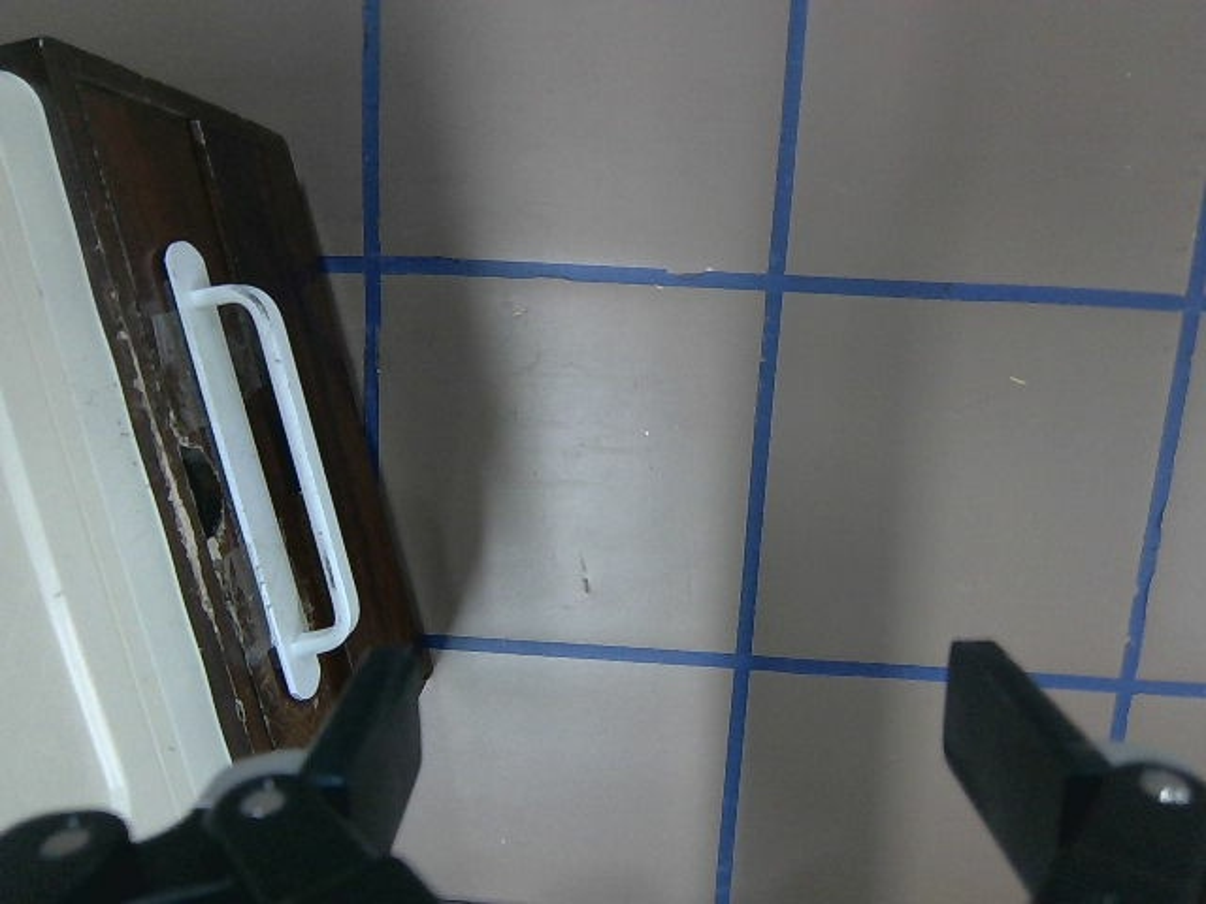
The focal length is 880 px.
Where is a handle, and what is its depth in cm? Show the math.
Position in the image: (198, 300)
Endpoints: (221, 284), (325, 650)
Size in the image = sqrt((325 - 221)^2 + (650 - 284)^2) = 380 px
Actual size: about 16.4 cm
Distance = focal length * actual size / size in the image = 880 * 16.4 / 380 = 38.0 cm
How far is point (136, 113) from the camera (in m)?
0.359
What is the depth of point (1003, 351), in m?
0.510
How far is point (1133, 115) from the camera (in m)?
0.480
